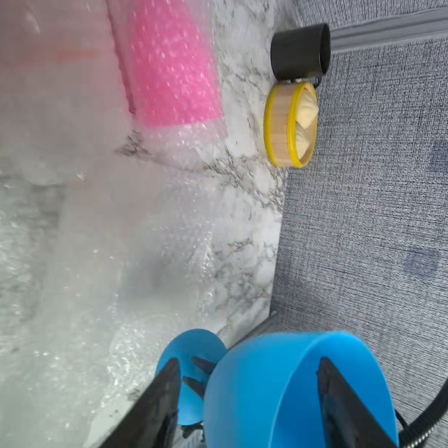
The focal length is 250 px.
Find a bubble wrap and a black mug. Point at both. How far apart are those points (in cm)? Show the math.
Bubble wrap: pixel (165, 34), depth ~ 20.0 cm
Black mug: pixel (302, 45), depth ~ 45.4 cm
Offset across the image ~ 23.6 cm
Depth offset = 45.4 - 20.0 = 25.4 cm
Distance = sqrt(offset across the image**2 + depth offset**2) = sqrt(23.6**2 + 25.4**2) = 34.7 cm
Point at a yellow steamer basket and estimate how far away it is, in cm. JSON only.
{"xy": [282, 103], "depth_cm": 47.7}
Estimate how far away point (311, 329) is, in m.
0.70
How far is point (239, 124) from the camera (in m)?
0.43
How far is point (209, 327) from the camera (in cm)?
45.1
